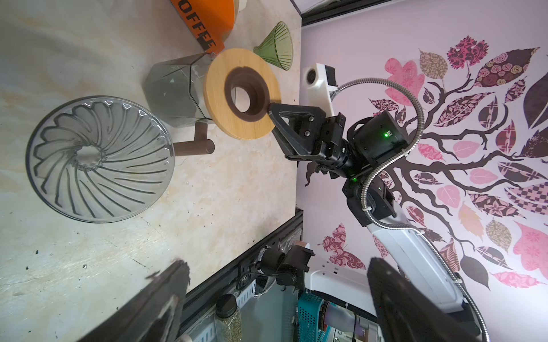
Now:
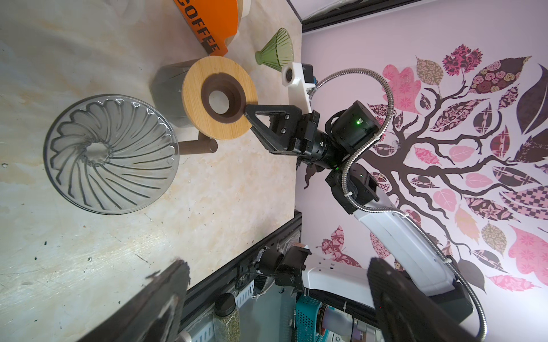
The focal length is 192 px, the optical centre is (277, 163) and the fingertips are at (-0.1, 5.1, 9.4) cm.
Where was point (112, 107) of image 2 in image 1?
[101, 110]
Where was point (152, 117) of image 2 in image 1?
[145, 119]
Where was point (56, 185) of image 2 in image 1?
[41, 194]
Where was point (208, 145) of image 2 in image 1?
[205, 146]
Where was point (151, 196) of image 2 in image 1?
[145, 202]
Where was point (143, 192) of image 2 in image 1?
[138, 198]
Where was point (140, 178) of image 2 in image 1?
[134, 182]
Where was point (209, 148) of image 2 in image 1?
[206, 148]
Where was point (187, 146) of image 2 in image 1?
[184, 147]
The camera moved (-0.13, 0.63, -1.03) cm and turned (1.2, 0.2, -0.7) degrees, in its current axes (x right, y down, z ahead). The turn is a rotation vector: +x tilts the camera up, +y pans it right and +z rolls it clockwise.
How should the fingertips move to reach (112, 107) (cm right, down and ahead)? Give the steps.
In image 1: (101, 110)
Lens distortion: small
Corrected for the turn = (101, 110) rotated by (-1.2, -0.2, 0.7) degrees = (101, 112)
Shift in x = 101 - 112 = -11 px
Pixels from centre = 101 - 277 = -176 px
Depth = (focal length * move right - pixels from centre * move ahead) / shift = (192 * (-0.13) - (-176) * (-1.03)) / (-11) = (-24.96 - 181.28) / (-11) = -206.24 / (-11) = 18.7 cm
Right of the camera: about -16.2 cm
Down from the camera: about -5.0 cm
From the fingertips = (right, down, depth) - fingertips = (-16.2, -5.0, 18.7) - (-0.1, 5.1, 9.4) = (-16.1, -10.1, 9.3) cm
Would the fingertips close on that exact spot? no
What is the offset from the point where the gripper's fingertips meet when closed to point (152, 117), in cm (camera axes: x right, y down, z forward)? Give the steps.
In image 1: (145, 119)
Lens distortion: small
Corrected for the turn = (145, 119) rotated by (-1.2, -0.2, 0.7) degrees = (145, 122)
Shift in x = 145 - 152 = -7 px, too small to triangulate
Depth: about 21.3 cm
Right of the camera: about -13.9 cm
Down from the camera: about -4.7 cm
From the fingertips = (right, down, depth) - fingertips = (-13.9, -4.7, 21.3) - (-0.1, 5.1, 9.4) = (-13.8, -9.8, 11.9) cm
Would the fingertips close on that exact spot? no
